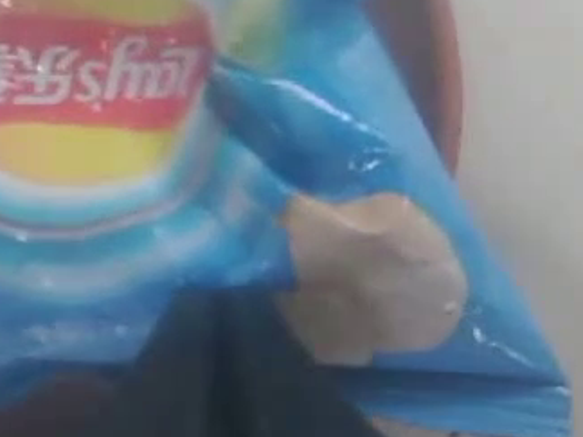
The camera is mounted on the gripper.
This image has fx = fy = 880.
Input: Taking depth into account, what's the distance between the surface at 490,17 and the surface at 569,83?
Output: 0.8 inches.
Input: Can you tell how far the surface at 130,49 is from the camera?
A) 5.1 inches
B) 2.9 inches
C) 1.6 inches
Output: A
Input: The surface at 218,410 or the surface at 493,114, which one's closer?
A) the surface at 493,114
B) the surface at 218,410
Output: B
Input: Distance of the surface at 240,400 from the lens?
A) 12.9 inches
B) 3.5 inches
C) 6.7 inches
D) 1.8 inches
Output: B
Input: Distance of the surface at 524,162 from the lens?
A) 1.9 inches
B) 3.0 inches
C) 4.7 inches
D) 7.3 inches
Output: D
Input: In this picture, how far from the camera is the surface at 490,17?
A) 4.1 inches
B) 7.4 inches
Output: B
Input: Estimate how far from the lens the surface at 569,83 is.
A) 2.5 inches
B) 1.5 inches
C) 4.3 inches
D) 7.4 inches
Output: D
